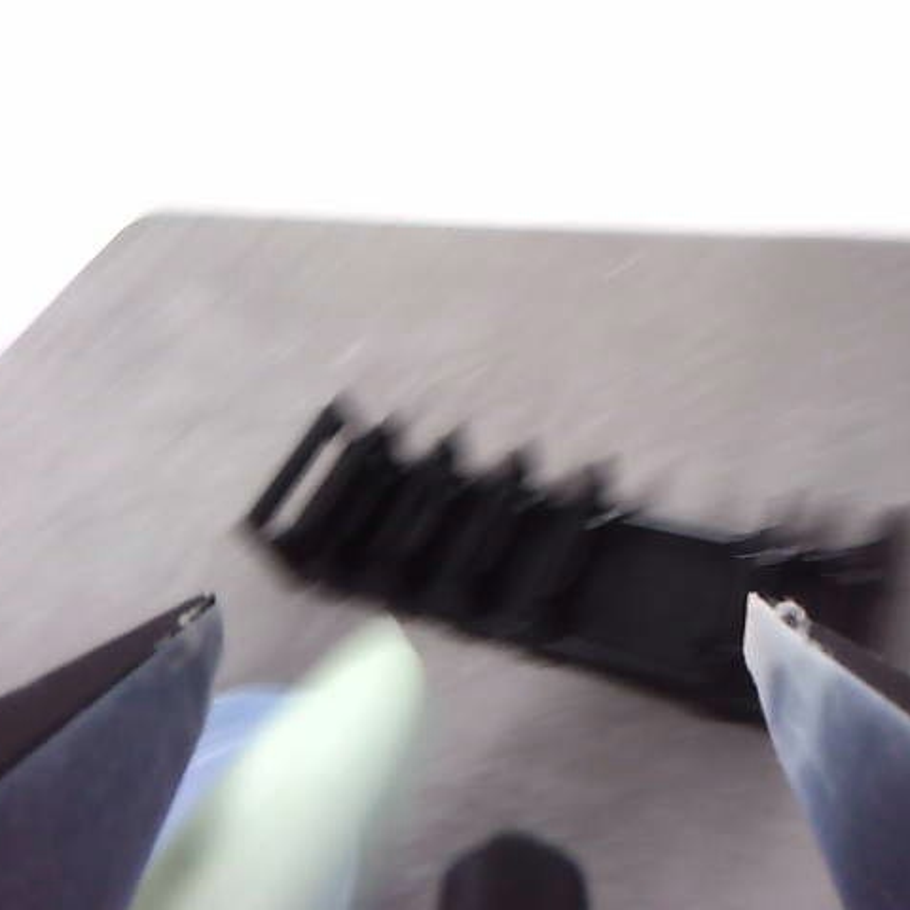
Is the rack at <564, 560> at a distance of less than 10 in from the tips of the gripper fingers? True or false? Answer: false
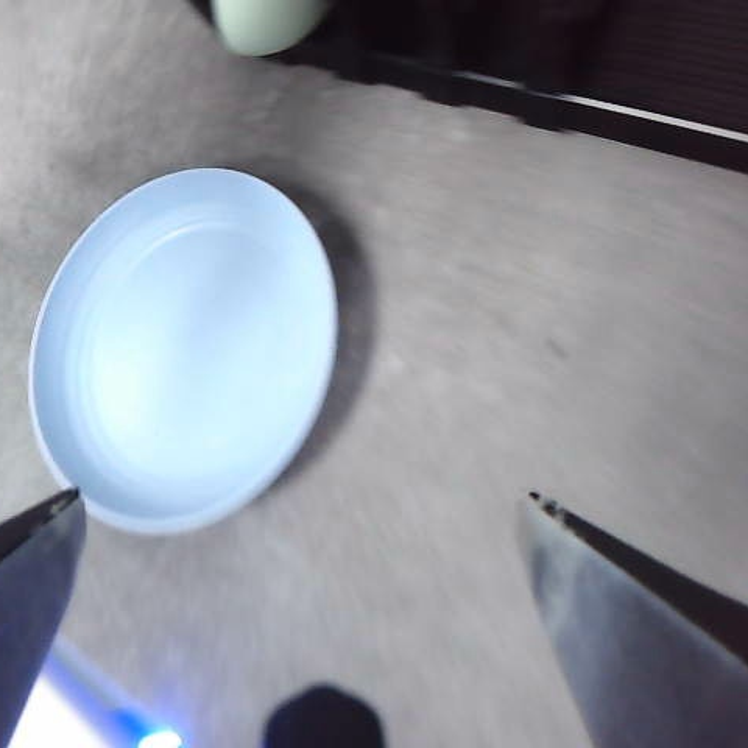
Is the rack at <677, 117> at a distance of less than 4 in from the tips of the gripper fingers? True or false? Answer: false
